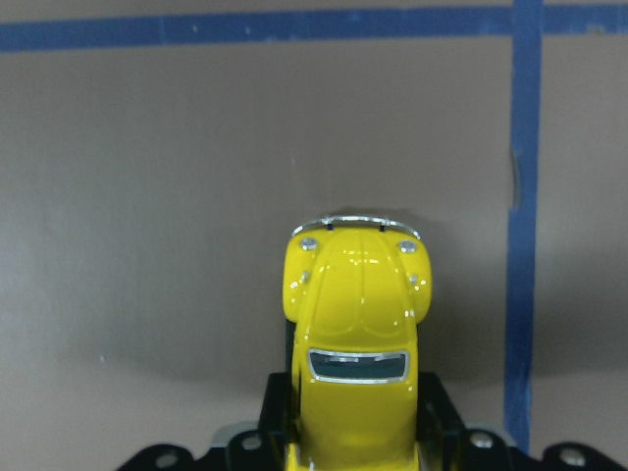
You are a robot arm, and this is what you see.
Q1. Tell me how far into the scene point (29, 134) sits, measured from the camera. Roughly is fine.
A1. 16 cm.

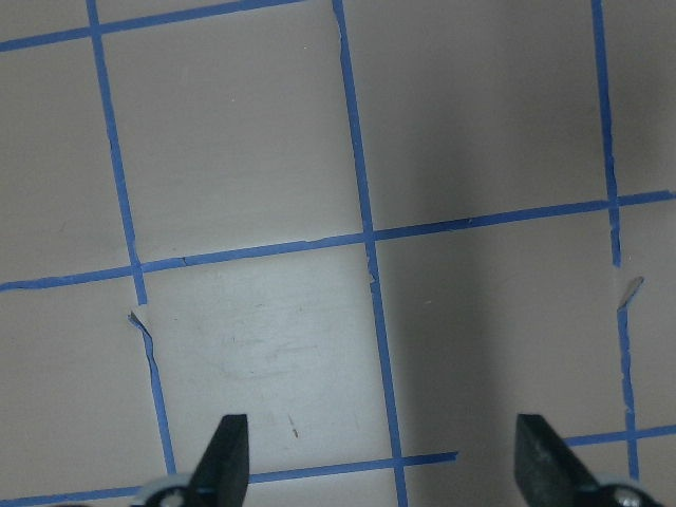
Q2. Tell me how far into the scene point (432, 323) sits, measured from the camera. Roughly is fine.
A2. 50 cm.

